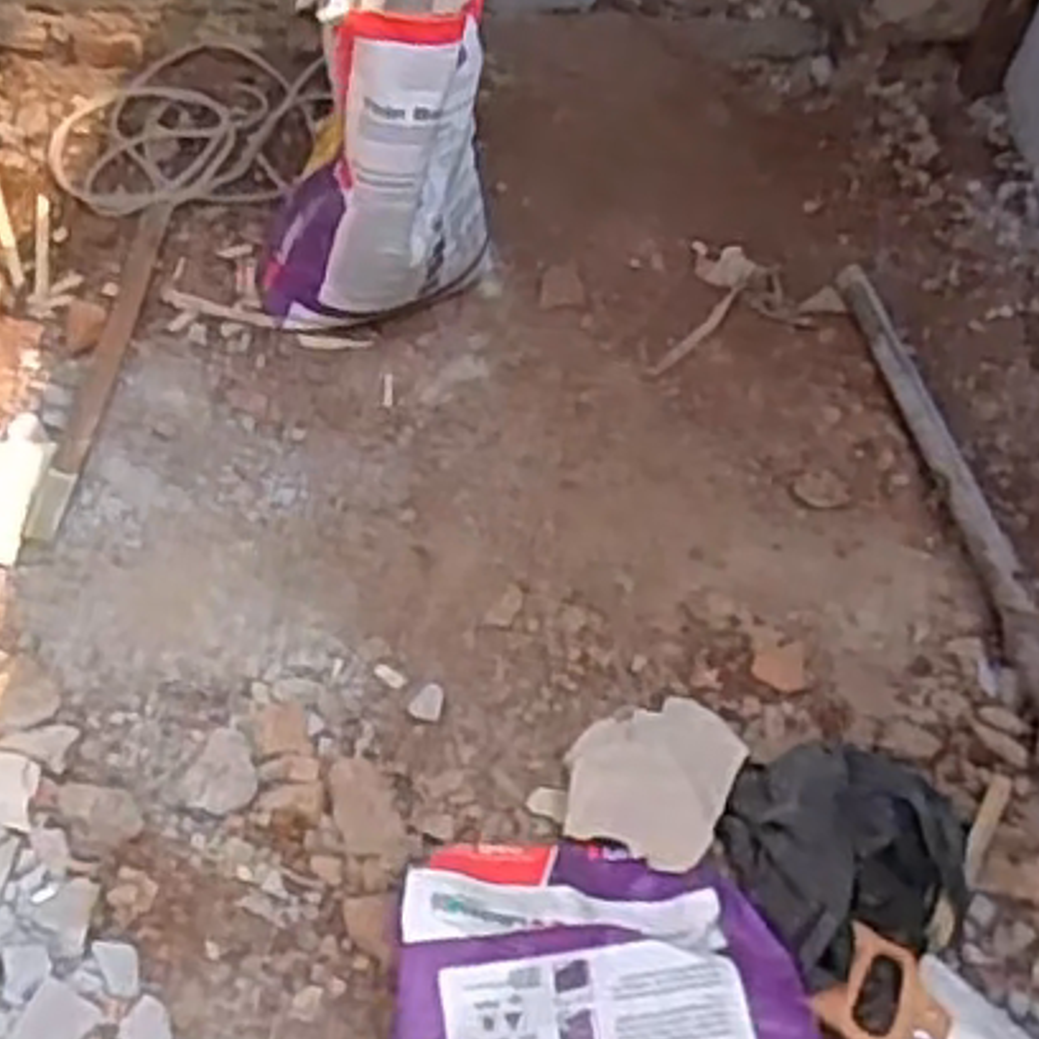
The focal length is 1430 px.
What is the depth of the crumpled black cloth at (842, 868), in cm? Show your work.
Endpoints: (716, 842), (968, 842)
Real size: about 25.7 cm
Size in pixels = 968 - 716 = 252 px
Distance from the camera = focal length * real size / size in pixels = 1430 * 25.7 / 252 = 145.8 cm
